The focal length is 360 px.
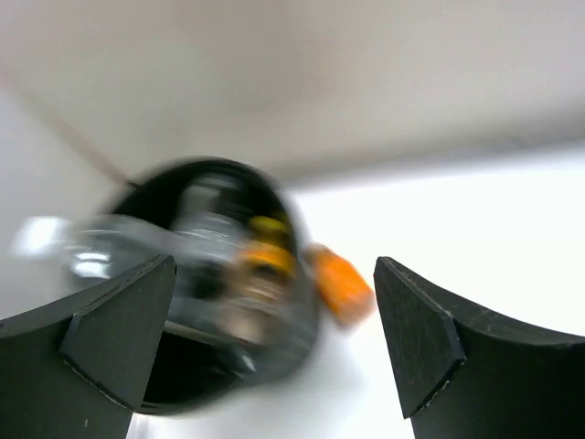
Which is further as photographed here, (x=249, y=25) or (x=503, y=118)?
(x=503, y=118)

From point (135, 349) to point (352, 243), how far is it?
481 millimetres

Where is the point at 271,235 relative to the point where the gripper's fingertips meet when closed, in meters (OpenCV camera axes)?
(-0.008, -0.005, 0.191)

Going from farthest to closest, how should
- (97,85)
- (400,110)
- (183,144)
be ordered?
(183,144) → (400,110) → (97,85)

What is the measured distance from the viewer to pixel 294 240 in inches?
12.45

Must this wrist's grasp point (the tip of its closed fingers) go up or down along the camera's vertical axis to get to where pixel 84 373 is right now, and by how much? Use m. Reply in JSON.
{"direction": "down", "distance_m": 0.020}

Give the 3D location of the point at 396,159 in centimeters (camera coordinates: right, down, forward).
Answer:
(19.0, -10.9, 61.5)

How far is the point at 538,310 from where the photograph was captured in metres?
0.47

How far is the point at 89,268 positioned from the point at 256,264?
154 mm

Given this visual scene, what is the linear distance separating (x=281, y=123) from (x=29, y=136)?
355 mm

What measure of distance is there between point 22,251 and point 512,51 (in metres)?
0.67

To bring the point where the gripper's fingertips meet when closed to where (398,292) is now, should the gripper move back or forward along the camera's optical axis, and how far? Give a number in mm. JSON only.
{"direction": "back", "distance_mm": 35}

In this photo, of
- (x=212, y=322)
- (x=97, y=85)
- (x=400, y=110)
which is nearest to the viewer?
(x=212, y=322)

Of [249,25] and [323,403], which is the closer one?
[249,25]

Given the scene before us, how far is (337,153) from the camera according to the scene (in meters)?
0.61

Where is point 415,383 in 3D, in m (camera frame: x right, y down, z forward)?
(0.036, 0.045, 0.100)

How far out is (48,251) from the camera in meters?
0.32

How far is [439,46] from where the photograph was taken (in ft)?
1.40

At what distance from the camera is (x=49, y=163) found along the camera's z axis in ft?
1.72

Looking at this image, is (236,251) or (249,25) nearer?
(236,251)

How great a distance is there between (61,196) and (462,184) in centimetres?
62.0

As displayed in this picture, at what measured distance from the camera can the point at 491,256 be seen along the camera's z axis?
20.06 inches

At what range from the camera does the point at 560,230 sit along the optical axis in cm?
50.1

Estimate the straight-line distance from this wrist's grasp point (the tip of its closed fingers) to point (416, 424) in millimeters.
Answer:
76

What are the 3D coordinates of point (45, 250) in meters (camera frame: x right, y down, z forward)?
(-0.218, 0.025, 0.323)

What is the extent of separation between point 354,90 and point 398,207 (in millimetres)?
200

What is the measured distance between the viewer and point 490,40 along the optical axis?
421 millimetres
